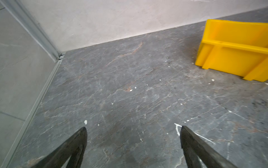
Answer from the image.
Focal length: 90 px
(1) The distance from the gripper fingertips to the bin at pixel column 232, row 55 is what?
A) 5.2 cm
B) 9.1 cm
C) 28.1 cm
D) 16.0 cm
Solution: C
